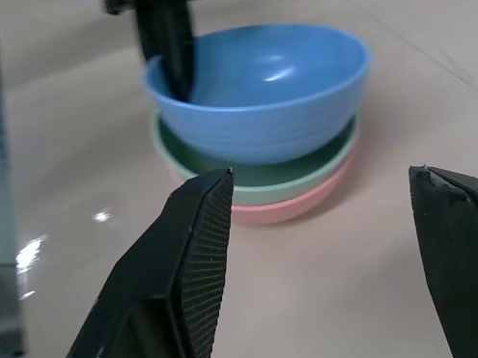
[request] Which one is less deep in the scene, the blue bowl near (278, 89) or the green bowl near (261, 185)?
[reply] the green bowl
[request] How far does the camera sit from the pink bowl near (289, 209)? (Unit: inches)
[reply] 8.9 inches
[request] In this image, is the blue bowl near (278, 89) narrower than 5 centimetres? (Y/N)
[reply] N
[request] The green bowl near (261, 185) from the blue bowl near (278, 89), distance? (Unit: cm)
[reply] 8.4 centimetres
